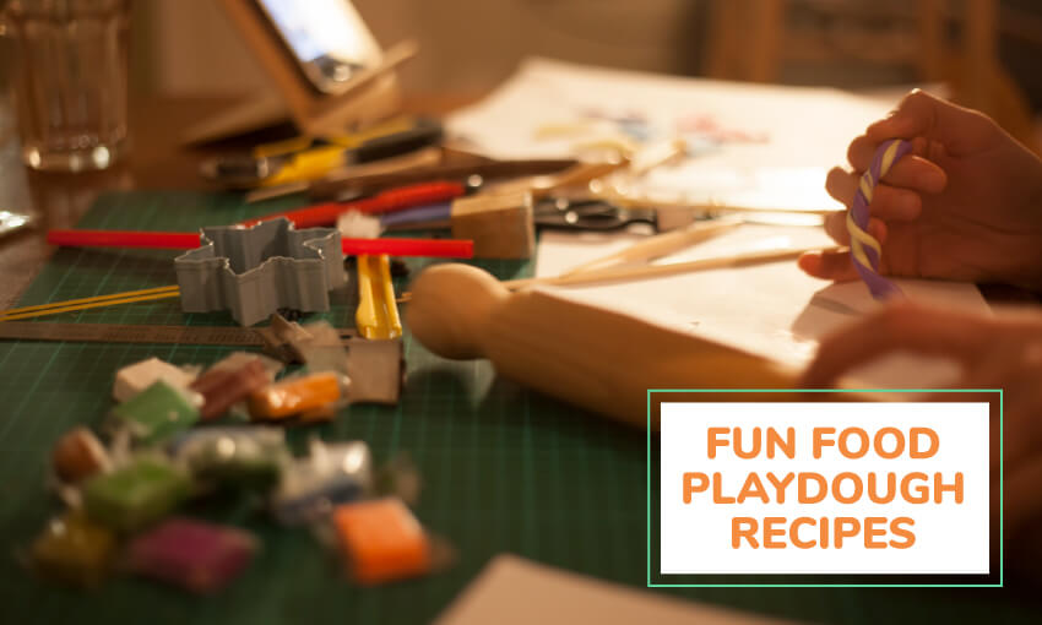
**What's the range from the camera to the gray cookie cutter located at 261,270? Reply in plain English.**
About 57.8 cm.

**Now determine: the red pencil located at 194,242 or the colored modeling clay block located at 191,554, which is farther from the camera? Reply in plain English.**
The red pencil is the more distant one.

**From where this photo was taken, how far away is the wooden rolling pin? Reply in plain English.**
I'd say 50.5 cm.

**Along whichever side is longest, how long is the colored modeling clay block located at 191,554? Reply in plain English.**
3.7 cm, roughly.

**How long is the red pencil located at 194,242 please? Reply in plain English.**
Roughly 18.2 cm.

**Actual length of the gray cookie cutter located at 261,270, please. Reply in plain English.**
Approximately 6.5 cm.

